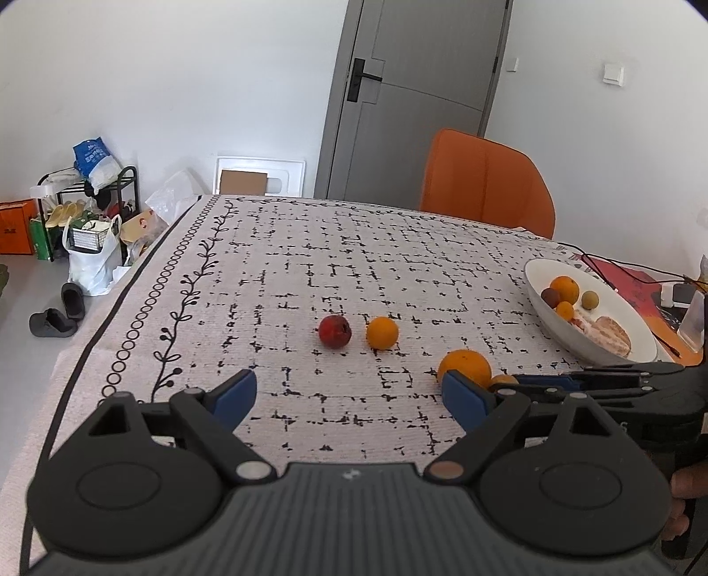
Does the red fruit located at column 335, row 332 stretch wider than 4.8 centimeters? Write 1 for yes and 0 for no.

0

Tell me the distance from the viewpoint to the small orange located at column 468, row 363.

20.8 centimeters

